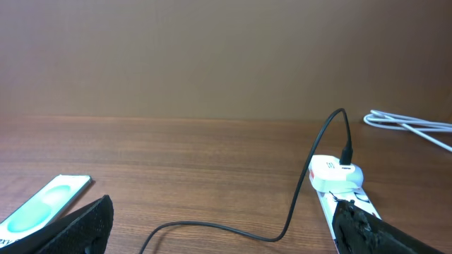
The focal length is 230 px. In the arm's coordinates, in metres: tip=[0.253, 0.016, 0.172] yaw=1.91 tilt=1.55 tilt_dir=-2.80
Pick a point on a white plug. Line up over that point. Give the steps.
White plug: at (337, 178)
Where the gripper would land: below the image
Gap right in the image ~ 0.158 m
Gap up in the image ~ 0.190 m
Image right, in the arm's axes = (cos(yaw), sin(yaw)) = (cos(1.91), sin(1.91)) = (-0.333, 0.943)
Image up, in the arm's axes = (-sin(yaw), cos(yaw)) = (-0.943, -0.333)
Move = gap right * image right + gap up * image up = 0.158 * (-0.333, 0.943) + 0.190 * (-0.943, -0.333) = (-0.232, 0.086) m
Goal = tip + move = (0.253, 0.016) + (-0.232, 0.086) = (0.021, 0.102) m
Distance to move = sqrt((-0.232)**2 + 0.086**2) = 0.247 m
Lined up before the move (within 0.02 m)? 0.247 >= 0.02, so no
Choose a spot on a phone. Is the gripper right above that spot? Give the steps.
Phone: at (44, 207)
Where the gripper would land: below the image
Gap right in the image ~ -0.274 m
Gap up in the image ~ 0.183 m
Image right, in the arm's axes = (cos(yaw), sin(yaw)) = (cos(1.91), sin(1.91)) = (-0.333, 0.943)
Image up, in the arm's axes = (-sin(yaw), cos(yaw)) = (-0.943, -0.333)
Move = gap right * image right + gap up * image up = -0.274 * (-0.333, 0.943) + 0.183 * (-0.943, -0.333) = (-0.081, -0.319) m
Goal = tip + move = (0.253, 0.016) + (-0.081, -0.319) = (0.172, -0.303) m
Distance to move = sqrt((-0.081)**2 + (-0.319)**2) = 0.329 m
Lined up (within 0.02 m)? 0.329 >= 0.02, so no
